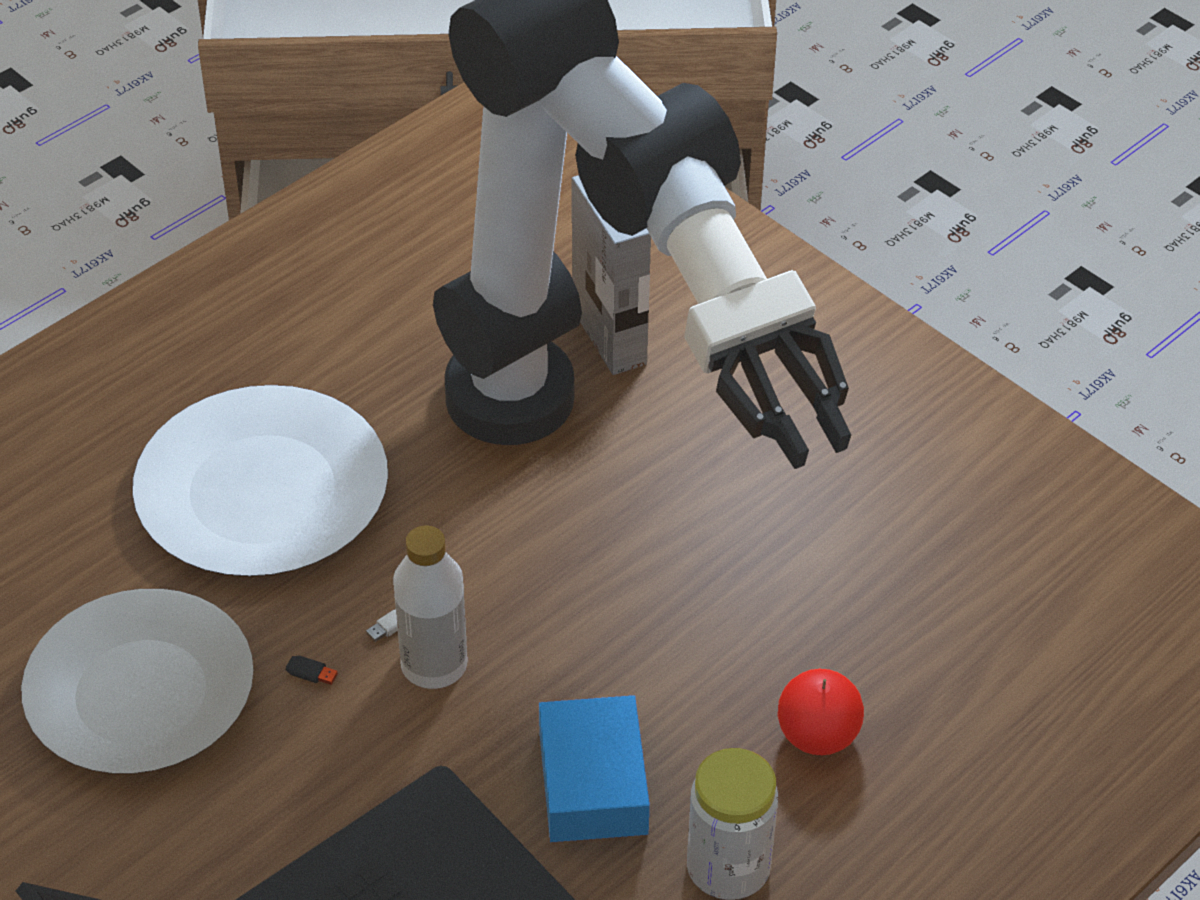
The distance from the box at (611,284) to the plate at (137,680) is 0.53 metres.
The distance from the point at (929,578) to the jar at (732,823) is 0.38 metres.
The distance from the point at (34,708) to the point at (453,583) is 0.35 metres.
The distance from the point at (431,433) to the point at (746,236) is 0.39 metres.
